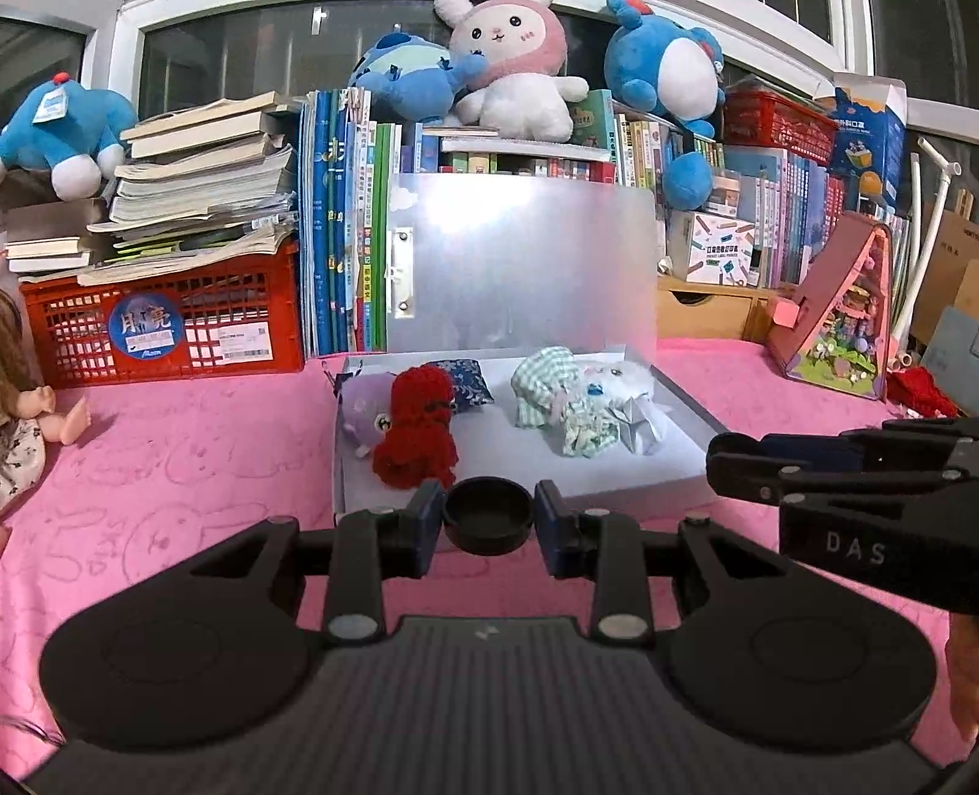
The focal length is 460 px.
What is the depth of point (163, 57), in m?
0.475
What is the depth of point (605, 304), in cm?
51.3
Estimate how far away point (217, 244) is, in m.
0.354
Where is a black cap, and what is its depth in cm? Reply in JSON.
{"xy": [488, 515], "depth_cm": 14.3}
